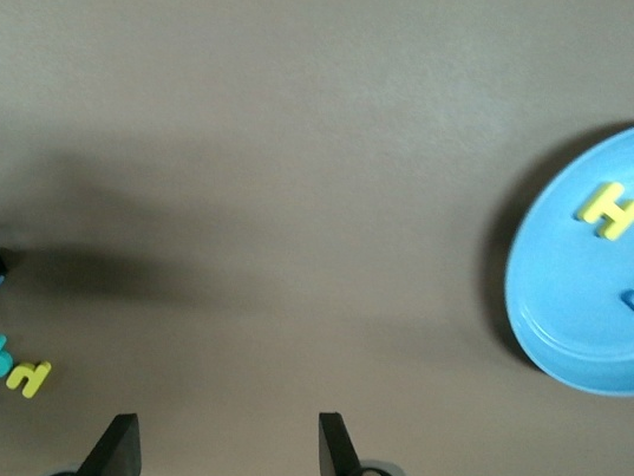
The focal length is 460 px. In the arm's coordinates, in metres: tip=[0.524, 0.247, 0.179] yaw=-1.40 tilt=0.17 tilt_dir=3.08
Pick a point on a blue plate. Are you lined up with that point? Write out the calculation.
Blue plate: at (569, 276)
Where the gripper would land: (251, 276)
Error right in the image ~ 0.231 m
Error up in the image ~ 0.001 m
Image right, in the arm's axes = (cos(yaw), sin(yaw)) = (cos(-1.40), sin(-1.40)) = (0.170, -0.985)
Image up, in the arm's axes = (-sin(yaw), cos(yaw)) = (0.985, 0.170)
Move = error right * image right + error up * image up = 0.231 * (0.170, -0.985) + 0.001 * (0.985, 0.170) = (0.040, -0.227) m
Goal = tip + move = (0.524, 0.247) + (0.040, -0.227) = (0.564, 0.020) m
Distance to move = sqrt(0.040**2 + (-0.227)**2) = 0.230 m
Lined up (within 0.02 m)? 0.230 >= 0.02, so no
